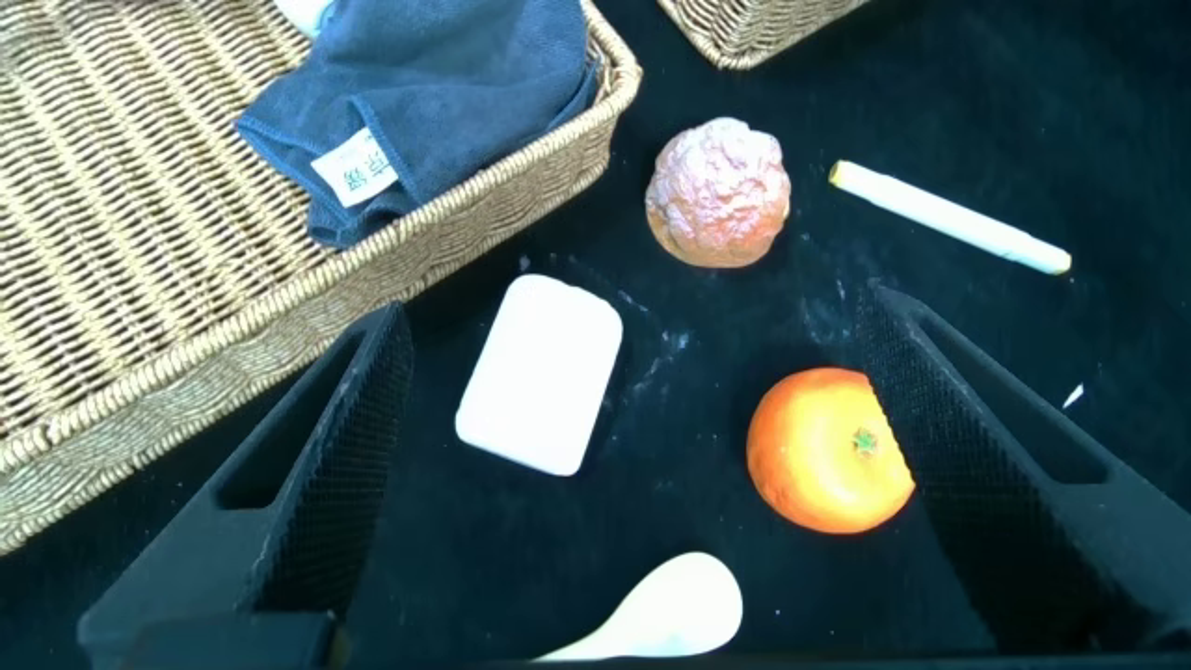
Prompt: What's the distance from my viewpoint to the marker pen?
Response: 0.352 m

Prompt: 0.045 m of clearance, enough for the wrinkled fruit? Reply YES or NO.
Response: NO

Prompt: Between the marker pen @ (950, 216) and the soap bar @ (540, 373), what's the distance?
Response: 0.263 m

